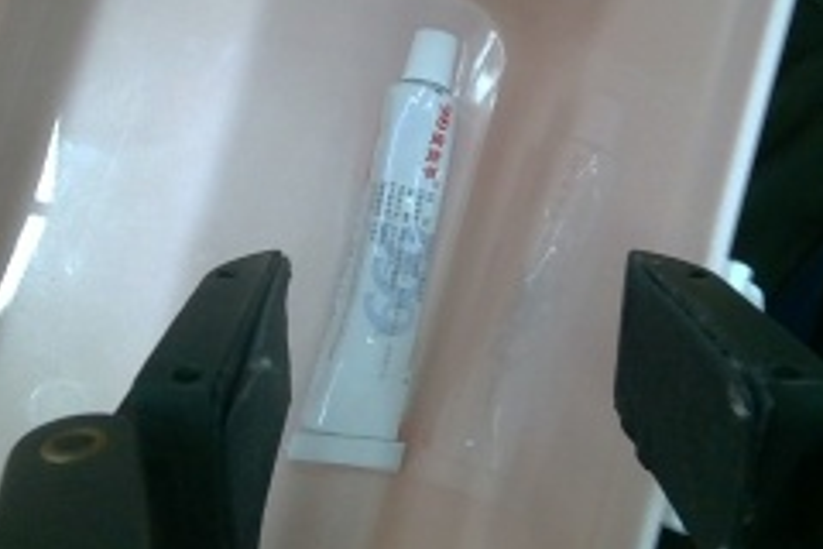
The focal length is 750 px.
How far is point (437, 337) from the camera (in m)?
0.23
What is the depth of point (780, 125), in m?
0.30
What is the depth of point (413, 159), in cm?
21.7
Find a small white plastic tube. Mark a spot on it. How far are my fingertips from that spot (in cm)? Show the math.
Where the fingertips would meet: at (447, 310), depth ≈ 11.4 cm
Small white plastic tube: at (344, 437), depth ≈ 21.7 cm
Ahead = object depth − fingertip depth = 21.7 − 11.4 = 10.3 cm
Right of the fingertips ≈ -2.1 cm
Down from the fingertips ≈ 4.4 cm
Distance = √(ahead² + right² + down²) = √(10.3² + (-2.1)² + 4.4²) = 11.4 cm
